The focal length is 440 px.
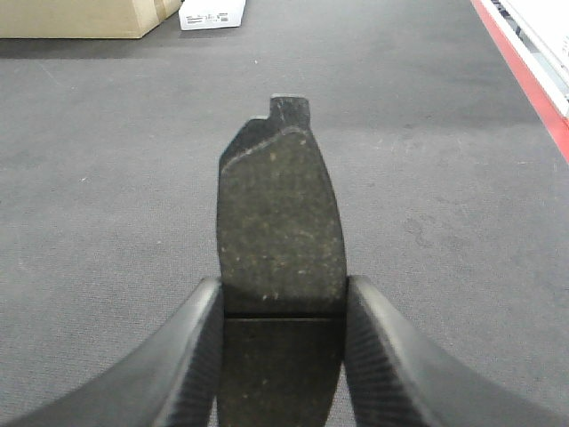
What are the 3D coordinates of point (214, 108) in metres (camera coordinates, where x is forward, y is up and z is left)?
(0.709, 0.146, 0.112)

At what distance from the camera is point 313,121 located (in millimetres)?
654

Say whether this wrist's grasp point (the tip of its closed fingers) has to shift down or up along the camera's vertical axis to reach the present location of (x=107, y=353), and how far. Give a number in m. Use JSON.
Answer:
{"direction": "down", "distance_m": 0.100}

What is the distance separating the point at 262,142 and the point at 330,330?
0.05 m

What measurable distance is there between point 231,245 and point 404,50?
0.82 metres

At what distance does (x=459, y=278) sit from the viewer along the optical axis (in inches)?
15.94

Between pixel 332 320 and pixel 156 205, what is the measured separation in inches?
17.32

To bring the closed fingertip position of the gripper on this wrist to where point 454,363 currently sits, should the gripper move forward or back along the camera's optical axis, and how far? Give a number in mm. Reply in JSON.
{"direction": "back", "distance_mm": 42}

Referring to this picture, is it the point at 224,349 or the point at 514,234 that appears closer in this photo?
the point at 224,349

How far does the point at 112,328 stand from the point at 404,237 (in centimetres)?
29.1

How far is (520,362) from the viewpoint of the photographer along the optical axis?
1.114 feet

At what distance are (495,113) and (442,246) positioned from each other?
29.3cm

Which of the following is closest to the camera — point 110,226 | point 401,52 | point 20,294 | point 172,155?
point 20,294

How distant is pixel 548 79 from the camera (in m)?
0.71

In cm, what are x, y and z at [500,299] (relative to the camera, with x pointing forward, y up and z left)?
(38.5, -8.6, -18.7)

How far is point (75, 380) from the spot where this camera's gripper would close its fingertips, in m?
0.31

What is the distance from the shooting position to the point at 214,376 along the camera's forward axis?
0.11 m

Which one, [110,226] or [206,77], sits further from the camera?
[206,77]

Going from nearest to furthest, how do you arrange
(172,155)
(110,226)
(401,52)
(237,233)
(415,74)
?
1. (237,233)
2. (110,226)
3. (172,155)
4. (415,74)
5. (401,52)

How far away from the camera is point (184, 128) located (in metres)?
0.67

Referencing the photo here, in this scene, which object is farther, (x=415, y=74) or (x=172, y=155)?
(x=415, y=74)

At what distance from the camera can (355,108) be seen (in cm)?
67.4

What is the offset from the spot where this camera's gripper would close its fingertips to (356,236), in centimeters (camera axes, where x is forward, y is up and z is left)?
(33.8, -0.8, -7.4)

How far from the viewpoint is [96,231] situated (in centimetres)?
49.5

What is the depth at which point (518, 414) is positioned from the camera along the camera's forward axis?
61 millimetres

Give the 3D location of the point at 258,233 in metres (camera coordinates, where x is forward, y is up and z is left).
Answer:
(0.112, -0.009, 0.007)

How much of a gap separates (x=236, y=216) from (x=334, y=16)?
101.8 centimetres
